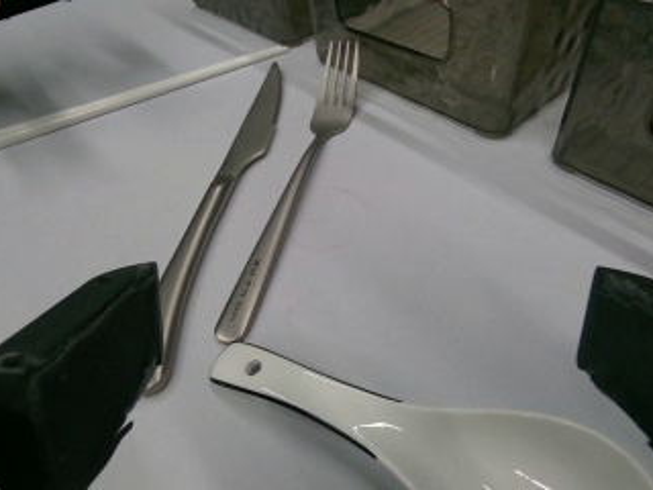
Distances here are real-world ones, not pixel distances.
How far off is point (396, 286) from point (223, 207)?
0.313ft

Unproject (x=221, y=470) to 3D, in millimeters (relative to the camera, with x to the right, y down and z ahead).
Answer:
(-33, 70, 137)

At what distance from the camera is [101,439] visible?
0.215 ft

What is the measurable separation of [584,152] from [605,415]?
0.11 m

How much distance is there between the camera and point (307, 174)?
22.6 cm

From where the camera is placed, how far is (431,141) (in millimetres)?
232

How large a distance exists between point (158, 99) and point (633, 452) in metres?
0.31

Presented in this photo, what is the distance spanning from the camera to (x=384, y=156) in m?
0.23

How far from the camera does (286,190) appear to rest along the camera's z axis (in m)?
0.22

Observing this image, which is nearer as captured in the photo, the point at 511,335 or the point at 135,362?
the point at 135,362

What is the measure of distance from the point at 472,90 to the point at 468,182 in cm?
4.8

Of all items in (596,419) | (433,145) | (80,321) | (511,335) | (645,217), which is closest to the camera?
(80,321)

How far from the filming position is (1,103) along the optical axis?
1.092 ft

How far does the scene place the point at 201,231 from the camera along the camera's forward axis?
20.5cm

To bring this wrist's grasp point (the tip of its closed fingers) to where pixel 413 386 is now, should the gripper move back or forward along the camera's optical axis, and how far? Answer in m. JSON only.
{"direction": "forward", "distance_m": 0.035}

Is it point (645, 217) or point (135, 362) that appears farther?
point (645, 217)

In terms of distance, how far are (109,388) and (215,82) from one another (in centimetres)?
27.7

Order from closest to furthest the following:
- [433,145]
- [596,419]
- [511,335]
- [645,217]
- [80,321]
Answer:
[80,321] < [596,419] < [511,335] < [645,217] < [433,145]

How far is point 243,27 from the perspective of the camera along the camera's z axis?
0.36 m

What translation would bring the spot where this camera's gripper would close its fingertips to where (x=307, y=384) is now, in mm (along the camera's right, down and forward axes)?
(-14, 37, 25)

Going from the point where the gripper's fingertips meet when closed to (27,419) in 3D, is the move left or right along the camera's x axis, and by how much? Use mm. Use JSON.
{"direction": "left", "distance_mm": 45}

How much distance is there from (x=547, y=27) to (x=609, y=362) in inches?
6.74

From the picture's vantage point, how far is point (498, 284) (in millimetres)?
169

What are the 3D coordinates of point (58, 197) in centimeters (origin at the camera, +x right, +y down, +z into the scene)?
(-14.9, -2.7, 24.4)

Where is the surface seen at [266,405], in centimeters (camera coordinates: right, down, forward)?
(-2.0, 5.4, 14.9)

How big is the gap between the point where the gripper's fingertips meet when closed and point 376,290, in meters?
0.06

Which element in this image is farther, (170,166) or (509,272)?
(170,166)
